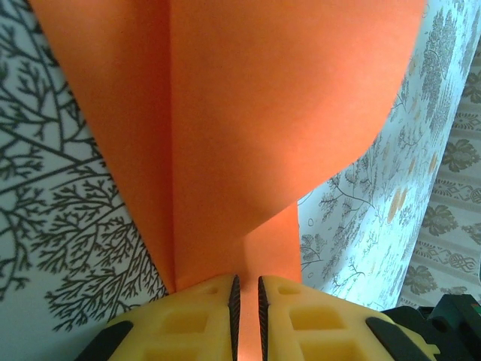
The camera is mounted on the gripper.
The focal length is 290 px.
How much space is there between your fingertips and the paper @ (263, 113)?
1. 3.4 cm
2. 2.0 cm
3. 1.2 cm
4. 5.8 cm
4. 5.8 cm
